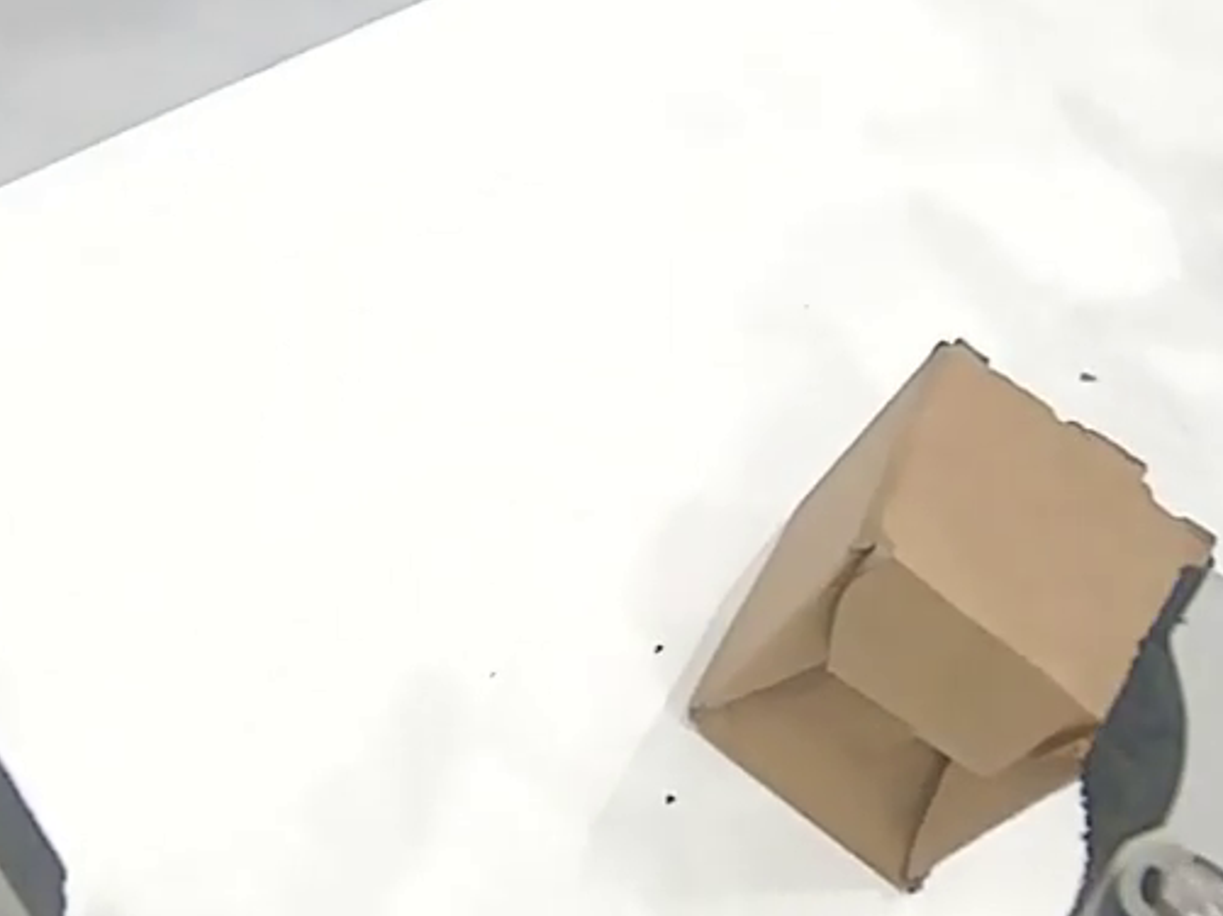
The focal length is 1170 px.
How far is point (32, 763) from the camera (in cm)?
25.0
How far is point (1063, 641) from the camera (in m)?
0.233
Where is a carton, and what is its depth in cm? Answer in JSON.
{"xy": [953, 646], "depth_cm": 23.5}
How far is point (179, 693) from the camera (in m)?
0.267
